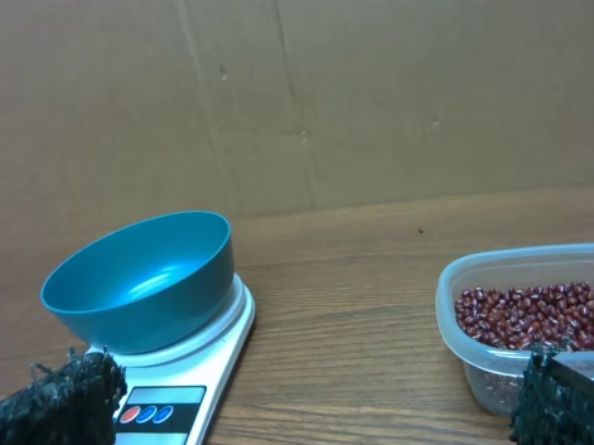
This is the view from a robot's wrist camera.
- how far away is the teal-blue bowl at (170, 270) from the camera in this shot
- 445mm
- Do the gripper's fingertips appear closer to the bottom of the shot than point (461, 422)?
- no
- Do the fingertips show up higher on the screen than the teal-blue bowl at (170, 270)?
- no
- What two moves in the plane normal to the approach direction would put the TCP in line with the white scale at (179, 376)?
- left: 121mm, down: 180mm
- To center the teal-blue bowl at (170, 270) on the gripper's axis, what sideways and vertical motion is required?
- left: 171mm, down: 158mm
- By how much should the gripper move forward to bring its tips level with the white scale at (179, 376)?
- 180mm
